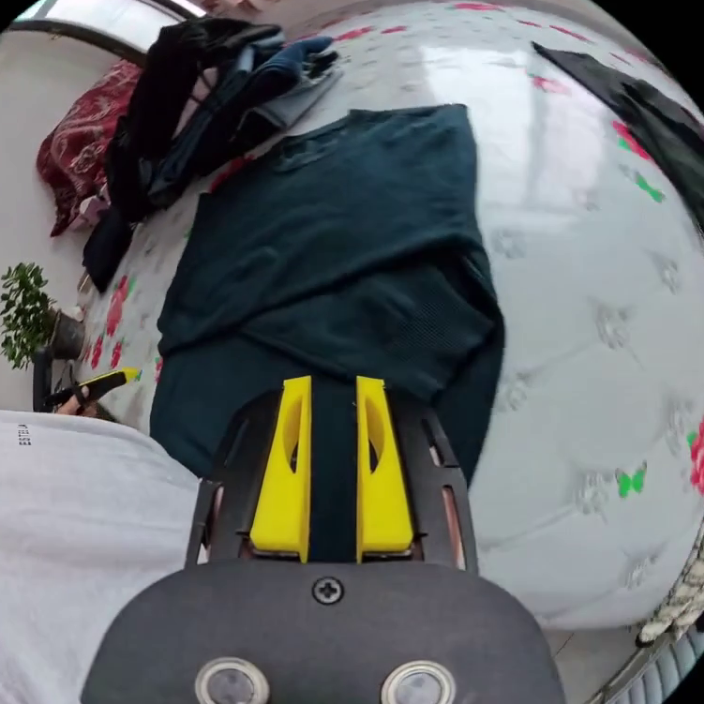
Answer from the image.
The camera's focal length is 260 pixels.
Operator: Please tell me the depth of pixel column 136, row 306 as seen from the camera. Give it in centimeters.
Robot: 53.6cm
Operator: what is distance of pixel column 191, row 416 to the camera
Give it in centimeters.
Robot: 32.3cm
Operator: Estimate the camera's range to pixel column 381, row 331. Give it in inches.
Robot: 9.4in
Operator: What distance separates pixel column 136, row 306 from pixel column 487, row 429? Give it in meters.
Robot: 0.774m
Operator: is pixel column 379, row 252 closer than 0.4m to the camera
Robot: yep
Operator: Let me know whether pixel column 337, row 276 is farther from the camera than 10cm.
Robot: yep
